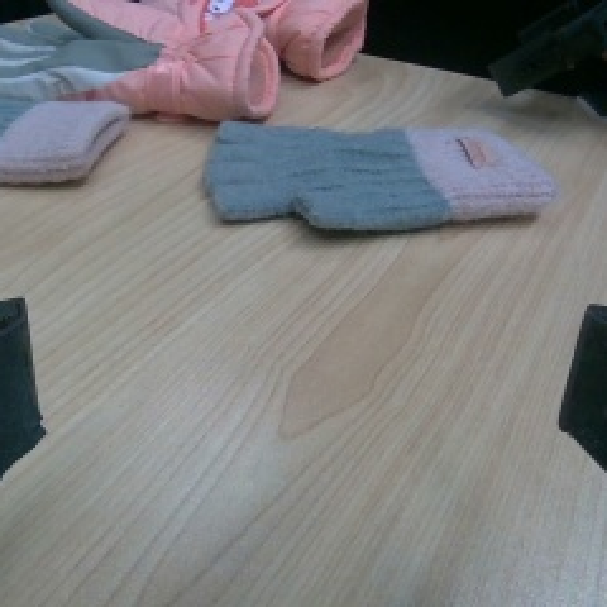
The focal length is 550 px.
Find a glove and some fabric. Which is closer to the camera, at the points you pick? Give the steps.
Glove: at (390, 180), depth ≈ 25.7 cm
Fabric: at (137, 56), depth ≈ 32.5 cm
Depths: 25.7 < 32.5
Answer: glove
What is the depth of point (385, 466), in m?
0.15
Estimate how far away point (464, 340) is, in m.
0.19
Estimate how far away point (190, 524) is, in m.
0.14
